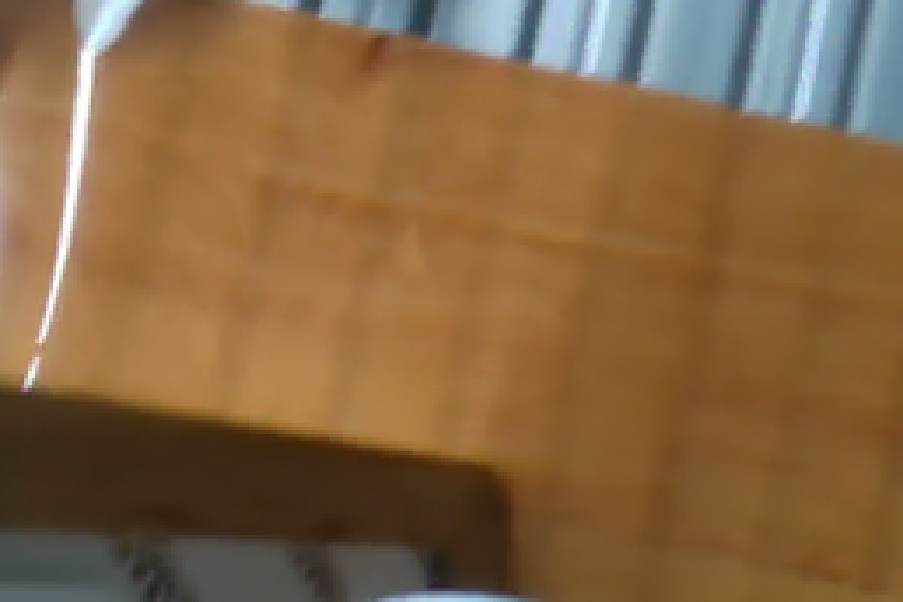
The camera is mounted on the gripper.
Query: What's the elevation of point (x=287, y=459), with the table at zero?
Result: It's 5.2 in up.
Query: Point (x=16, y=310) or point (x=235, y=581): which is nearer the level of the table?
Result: It's point (x=16, y=310).
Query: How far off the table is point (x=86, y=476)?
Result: Its height is 8.1 in.
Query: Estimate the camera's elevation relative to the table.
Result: It's 21.7 in up.
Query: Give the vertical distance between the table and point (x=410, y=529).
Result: It's 2.2 in up.
